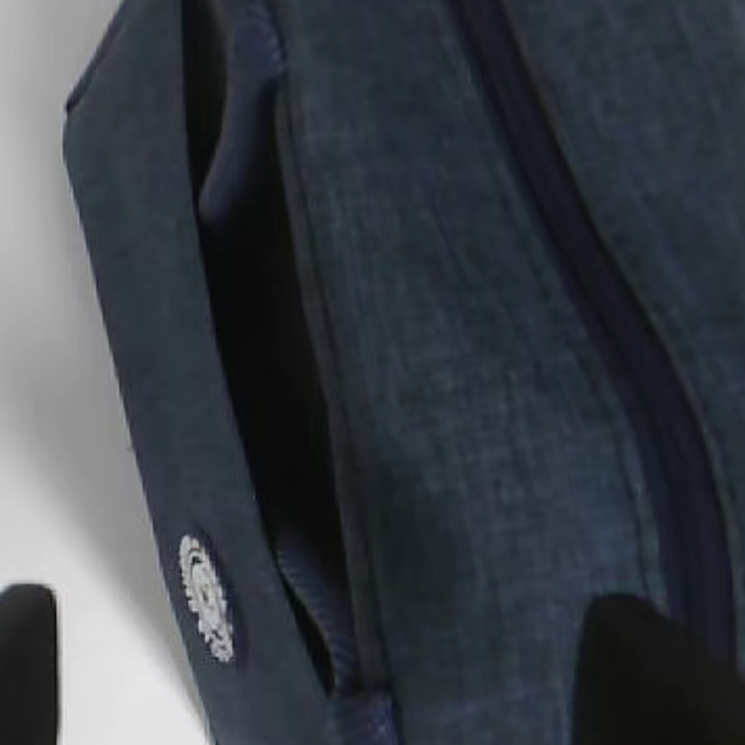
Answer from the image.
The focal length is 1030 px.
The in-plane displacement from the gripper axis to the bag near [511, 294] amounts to 1.0 inches right and 1.4 inches up.
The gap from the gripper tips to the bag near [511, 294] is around 2.2 inches.
